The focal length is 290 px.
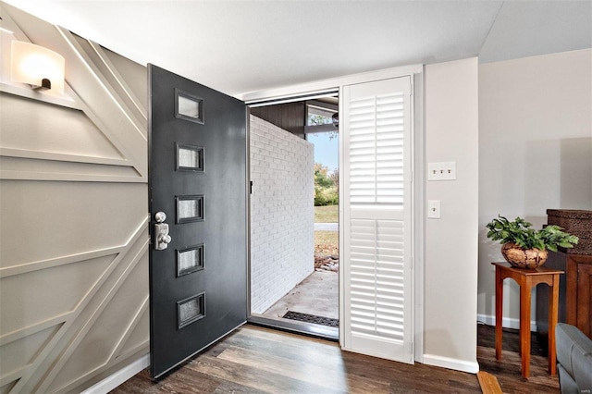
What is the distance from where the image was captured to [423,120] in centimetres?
212

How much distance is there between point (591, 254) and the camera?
199cm

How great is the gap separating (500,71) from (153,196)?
3118mm

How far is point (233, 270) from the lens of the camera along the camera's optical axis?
262 centimetres

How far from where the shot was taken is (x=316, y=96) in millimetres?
2516

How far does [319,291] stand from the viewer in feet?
13.4

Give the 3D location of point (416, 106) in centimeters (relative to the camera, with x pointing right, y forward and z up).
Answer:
(89, 213, 66)

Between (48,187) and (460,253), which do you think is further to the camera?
(460,253)

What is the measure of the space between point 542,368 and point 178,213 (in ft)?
9.14

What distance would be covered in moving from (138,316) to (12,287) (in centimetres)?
82

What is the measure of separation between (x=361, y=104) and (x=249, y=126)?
115 cm

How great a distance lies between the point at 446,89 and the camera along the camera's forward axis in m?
2.06

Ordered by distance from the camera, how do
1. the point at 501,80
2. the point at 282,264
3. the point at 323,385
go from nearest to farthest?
the point at 323,385
the point at 501,80
the point at 282,264

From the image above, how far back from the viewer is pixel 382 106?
2193 millimetres

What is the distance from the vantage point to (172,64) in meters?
2.13

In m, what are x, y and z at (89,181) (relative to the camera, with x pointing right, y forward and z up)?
(-1.26, 1.76, 0.09)

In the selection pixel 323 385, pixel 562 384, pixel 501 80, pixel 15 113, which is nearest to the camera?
pixel 562 384

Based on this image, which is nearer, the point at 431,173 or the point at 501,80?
the point at 431,173

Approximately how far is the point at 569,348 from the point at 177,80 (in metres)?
2.33

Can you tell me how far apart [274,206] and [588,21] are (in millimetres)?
3135

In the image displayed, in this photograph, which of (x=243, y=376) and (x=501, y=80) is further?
(x=501, y=80)

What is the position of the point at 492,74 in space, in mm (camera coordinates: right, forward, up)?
(1815, 2668, 1131)

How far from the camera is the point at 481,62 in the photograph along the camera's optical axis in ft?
8.68
